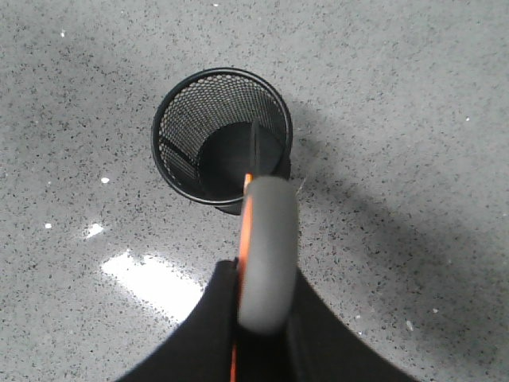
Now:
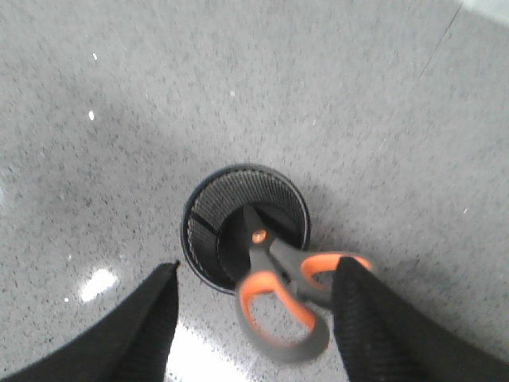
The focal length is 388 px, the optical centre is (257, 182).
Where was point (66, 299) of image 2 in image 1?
[48, 225]
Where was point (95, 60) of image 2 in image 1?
out of view
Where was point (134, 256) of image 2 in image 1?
[117, 179]
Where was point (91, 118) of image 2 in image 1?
[63, 38]
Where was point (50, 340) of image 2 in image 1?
[34, 266]
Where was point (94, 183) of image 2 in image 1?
[70, 106]
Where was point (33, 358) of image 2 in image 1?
[16, 287]
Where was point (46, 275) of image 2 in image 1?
[25, 202]
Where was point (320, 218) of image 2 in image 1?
[314, 132]
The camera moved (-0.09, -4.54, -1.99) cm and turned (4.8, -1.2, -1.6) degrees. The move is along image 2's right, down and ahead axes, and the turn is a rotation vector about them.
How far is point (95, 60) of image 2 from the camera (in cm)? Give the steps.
Match in image 1: out of view, so can't triangulate
Depth ≈ 43.6 cm
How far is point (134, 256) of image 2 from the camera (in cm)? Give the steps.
Match in image 1: (117, 179)
Lens distortion: small
Corrected for the turn = (117, 179) rotated by (-4.8, 1.2, 1.6) degrees = (125, 208)
Shift in y = 208 − 256 = -48 px
Pixels from centre = 208 − 182 = 26 px
Depth = (focal length × move down − pixels from centre × move ahead) / shift = (388 × (-4.54) − 26 × (-1.99)) / (-48) = (-1761.52 − (-51.74)) / (-48) = -1709.78 / (-48) = 35.6 cm
